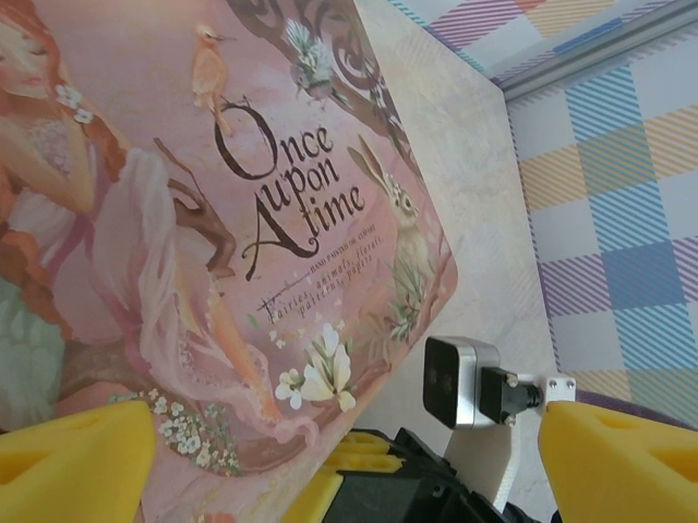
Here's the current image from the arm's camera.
closest to lens, the spot at (266, 130) or the spot at (675, 150): The spot at (266, 130).
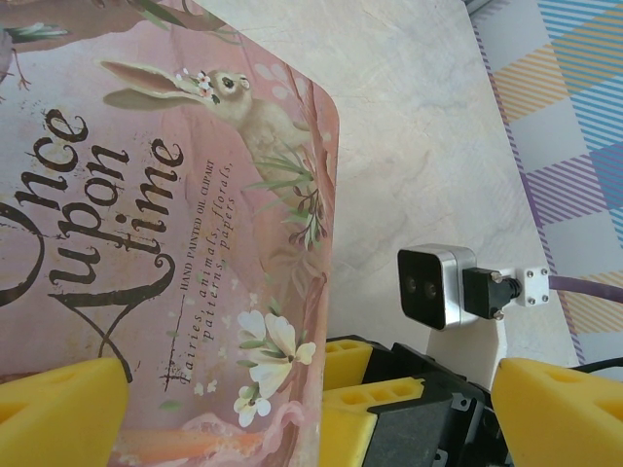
closest to lens, the spot at (465, 403) or the spot at (300, 17): The spot at (465, 403).
